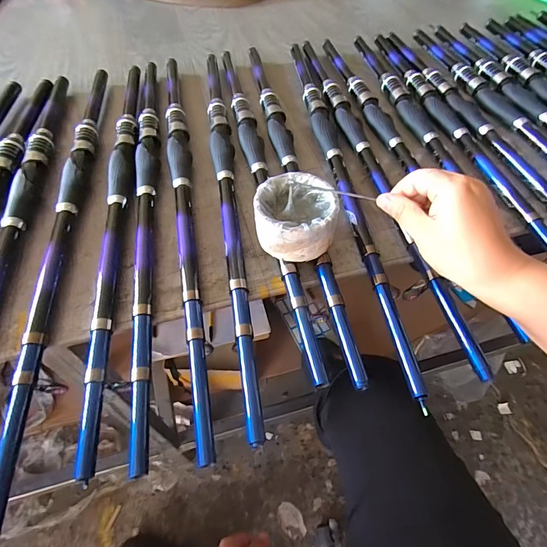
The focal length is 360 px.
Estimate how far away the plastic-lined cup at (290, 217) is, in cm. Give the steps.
Opposite edges: (297, 171), (297, 262)
Actual size ≈ 9.5 cm
Apparent size = 262 − 171 = 91 px
Depth = focal length × actual size / apparent size = 360 × 9.5 / 91 = 37.6 cm
